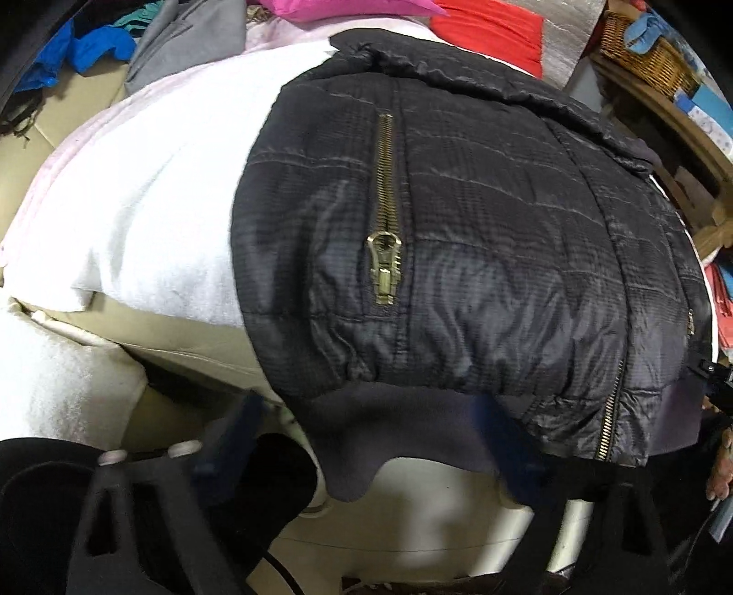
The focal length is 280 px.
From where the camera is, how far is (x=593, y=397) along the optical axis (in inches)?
5.38

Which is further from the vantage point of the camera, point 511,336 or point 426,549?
point 426,549

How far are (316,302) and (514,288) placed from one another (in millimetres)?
101

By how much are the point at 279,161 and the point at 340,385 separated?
129mm

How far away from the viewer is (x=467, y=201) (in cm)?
14.4

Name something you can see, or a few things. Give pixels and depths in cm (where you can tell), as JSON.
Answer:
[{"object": "white-pink blanket", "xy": [138, 220], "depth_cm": 14.7}, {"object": "red cushion", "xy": [495, 41]}, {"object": "black quilted jacket", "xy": [481, 239], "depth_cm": 13.7}, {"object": "wicker basket", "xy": [649, 60]}]

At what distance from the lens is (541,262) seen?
0.137m

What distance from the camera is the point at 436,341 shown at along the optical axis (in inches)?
5.19

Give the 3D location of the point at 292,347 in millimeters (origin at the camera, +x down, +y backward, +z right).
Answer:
(15, -128, -34)

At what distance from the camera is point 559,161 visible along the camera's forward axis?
0.593 ft

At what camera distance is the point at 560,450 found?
143 millimetres

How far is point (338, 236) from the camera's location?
5.14 inches

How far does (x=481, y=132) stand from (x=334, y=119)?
0.116 m

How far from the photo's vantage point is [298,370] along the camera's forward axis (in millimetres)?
131

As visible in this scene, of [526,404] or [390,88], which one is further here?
[390,88]

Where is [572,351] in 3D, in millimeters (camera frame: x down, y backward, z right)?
(22, -134, 124)

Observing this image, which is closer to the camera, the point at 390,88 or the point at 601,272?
the point at 601,272

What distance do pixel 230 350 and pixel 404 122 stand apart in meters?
0.205
